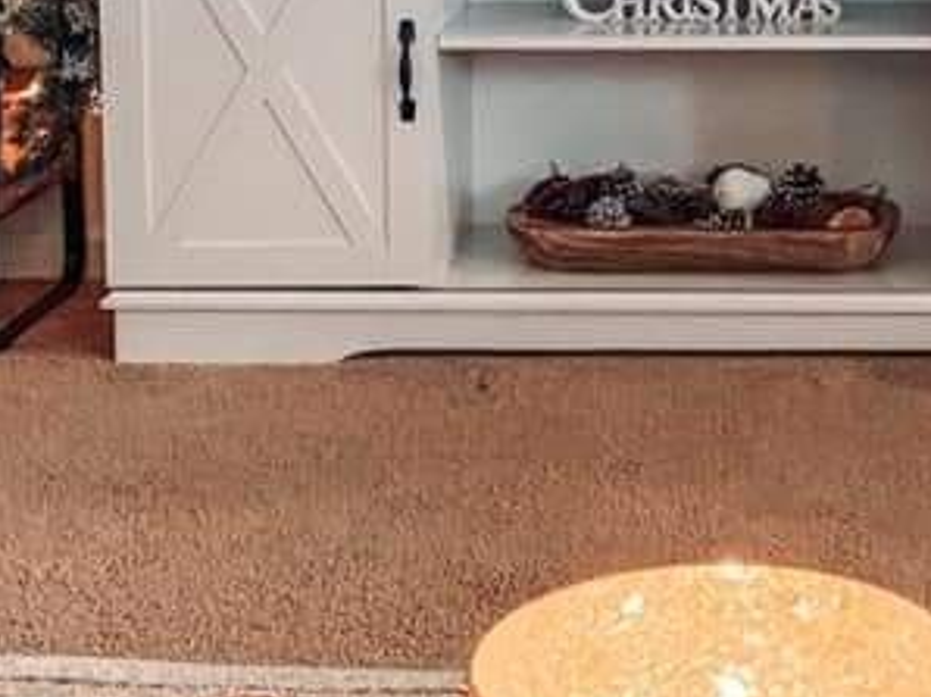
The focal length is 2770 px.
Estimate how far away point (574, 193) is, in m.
3.822
